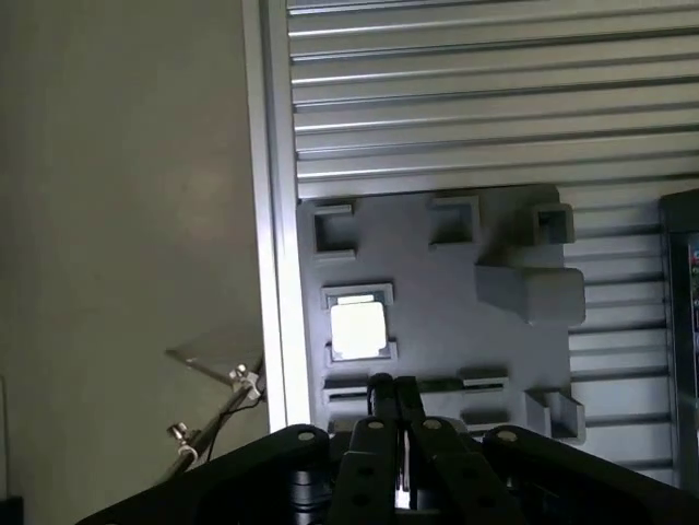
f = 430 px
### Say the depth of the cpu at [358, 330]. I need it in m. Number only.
0.335

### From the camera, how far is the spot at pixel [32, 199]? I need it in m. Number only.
1.146

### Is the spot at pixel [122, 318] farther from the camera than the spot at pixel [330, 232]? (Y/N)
Y

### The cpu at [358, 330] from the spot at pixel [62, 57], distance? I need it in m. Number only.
1.277

